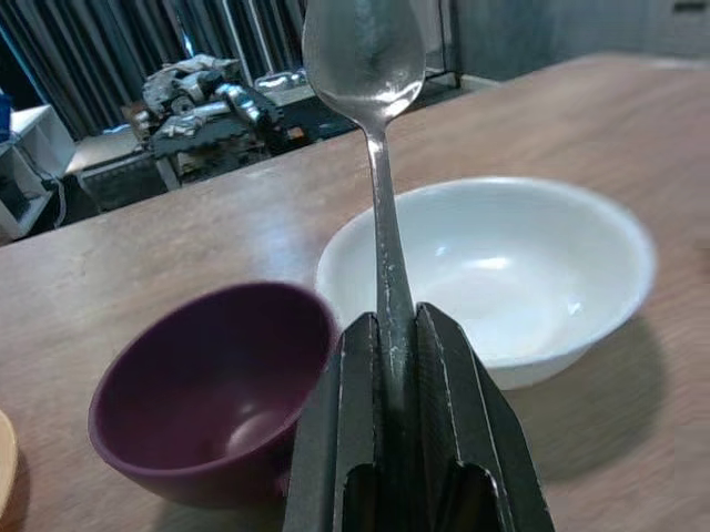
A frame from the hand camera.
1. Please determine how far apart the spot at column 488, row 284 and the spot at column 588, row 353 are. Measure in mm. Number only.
63
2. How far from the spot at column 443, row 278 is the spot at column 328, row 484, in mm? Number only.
206
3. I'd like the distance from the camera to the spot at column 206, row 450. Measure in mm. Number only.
200
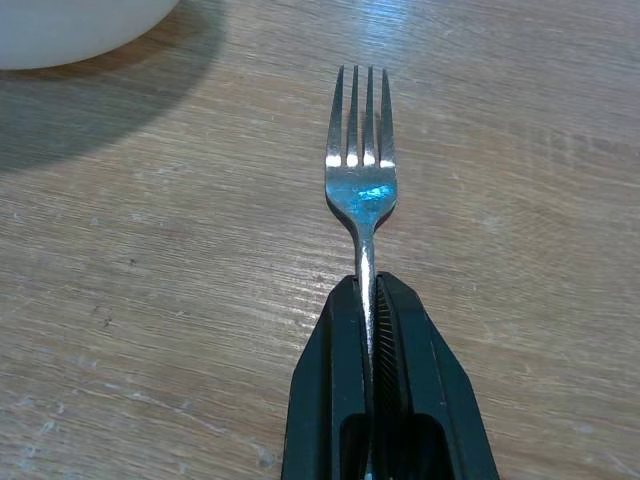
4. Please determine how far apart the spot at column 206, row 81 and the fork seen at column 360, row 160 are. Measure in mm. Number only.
75
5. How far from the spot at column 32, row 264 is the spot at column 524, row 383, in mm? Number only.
141
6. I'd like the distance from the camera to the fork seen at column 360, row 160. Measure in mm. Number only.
114
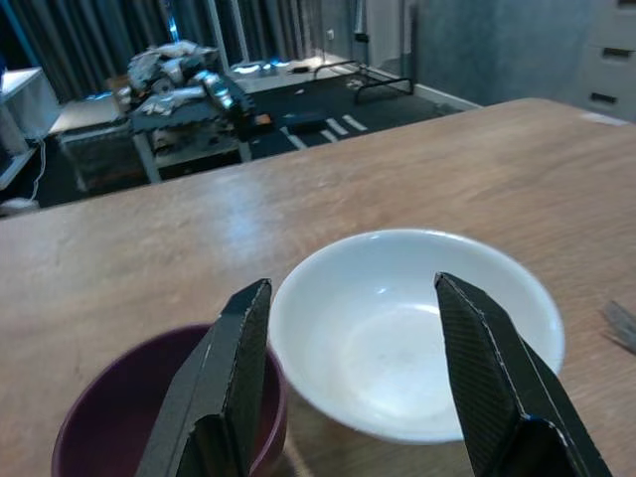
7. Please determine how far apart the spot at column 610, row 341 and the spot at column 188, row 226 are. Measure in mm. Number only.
366
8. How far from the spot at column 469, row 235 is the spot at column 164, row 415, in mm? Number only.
321
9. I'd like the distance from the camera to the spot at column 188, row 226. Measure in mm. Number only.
417
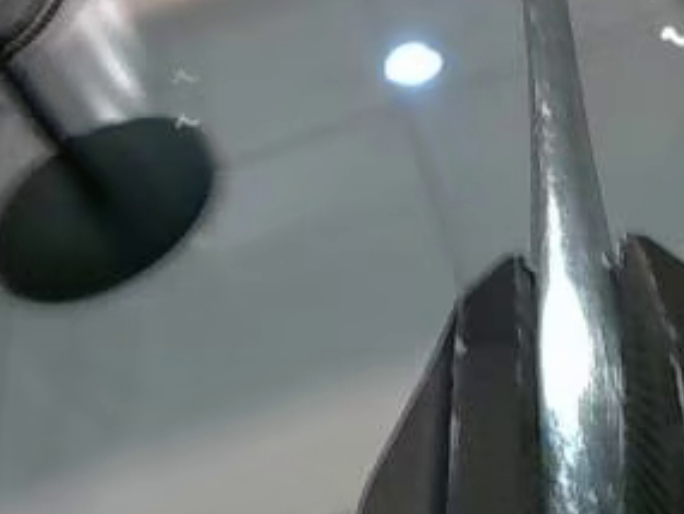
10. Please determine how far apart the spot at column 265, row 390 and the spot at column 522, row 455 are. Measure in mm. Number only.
962
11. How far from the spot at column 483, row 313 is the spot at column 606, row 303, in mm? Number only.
11
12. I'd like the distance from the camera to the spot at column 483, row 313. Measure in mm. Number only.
87
